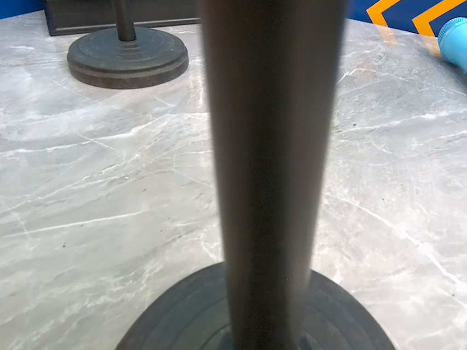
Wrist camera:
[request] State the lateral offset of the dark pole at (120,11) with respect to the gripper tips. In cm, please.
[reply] 13.7cm left.
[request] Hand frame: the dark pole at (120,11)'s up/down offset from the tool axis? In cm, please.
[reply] 8.3cm up.
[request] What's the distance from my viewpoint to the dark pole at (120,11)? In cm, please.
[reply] 29.1cm.
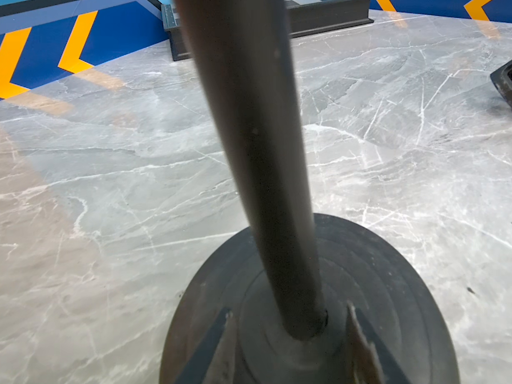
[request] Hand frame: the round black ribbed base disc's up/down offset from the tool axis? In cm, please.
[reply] 1.3cm down.
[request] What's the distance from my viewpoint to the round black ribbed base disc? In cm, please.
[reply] 9.2cm.
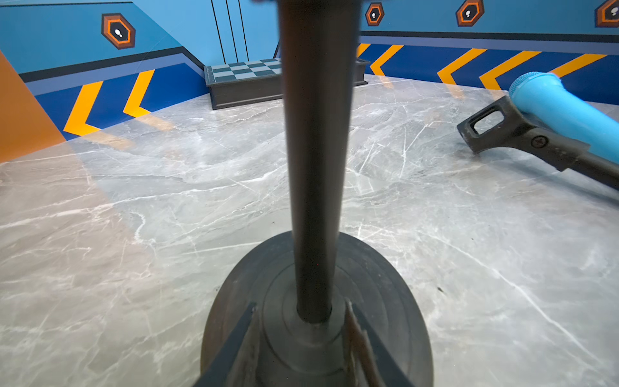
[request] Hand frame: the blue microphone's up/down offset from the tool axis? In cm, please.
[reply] 6.3cm up.
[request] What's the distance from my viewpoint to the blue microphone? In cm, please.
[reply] 28.3cm.
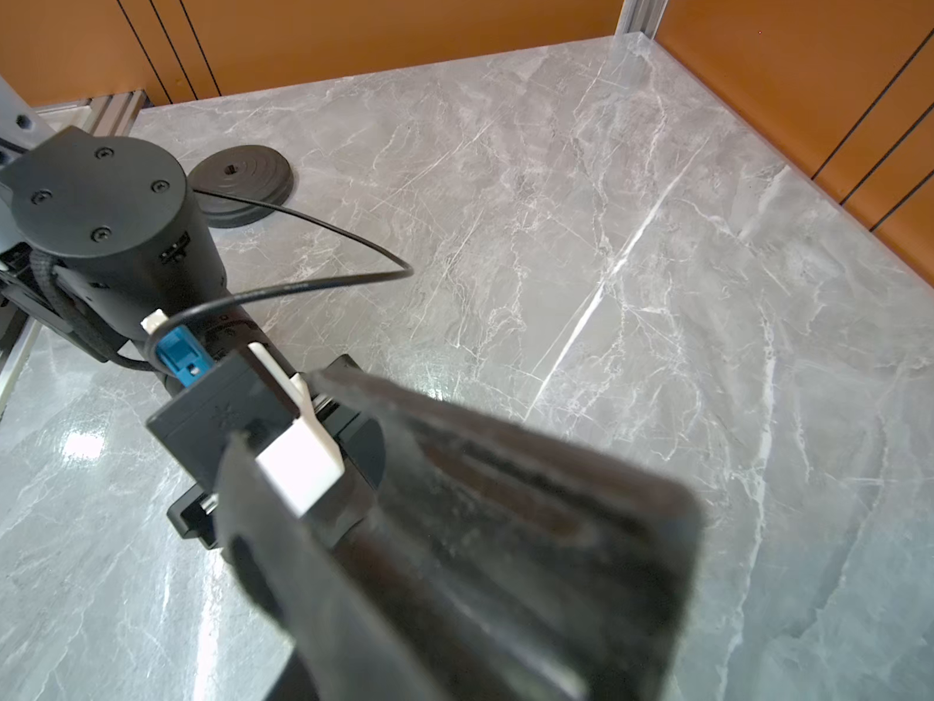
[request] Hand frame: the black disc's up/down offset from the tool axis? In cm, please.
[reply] 5.2cm up.
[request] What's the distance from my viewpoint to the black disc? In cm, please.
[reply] 40.6cm.
